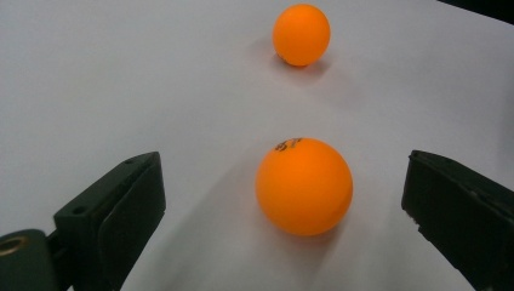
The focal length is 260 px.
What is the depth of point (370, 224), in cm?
12.5
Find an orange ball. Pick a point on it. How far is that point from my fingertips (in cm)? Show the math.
Where the fingertips would meet: at (279, 163), depth ≈ 11.4 cm
Orange ball: at (304, 184), depth ≈ 9.4 cm
Forward = object depth − fingertip depth = 9.4 − 11.4 = -2.0 cm
Right of the fingertips ≈ 0.7 cm
Down from the fingertips ≈ 0.7 cm
Total distance = √(forward² + right² + down²) = √((-2.0)² + 0.7² + 0.7²) = 2.2 cm
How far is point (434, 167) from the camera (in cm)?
7.2
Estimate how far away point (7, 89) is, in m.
0.157
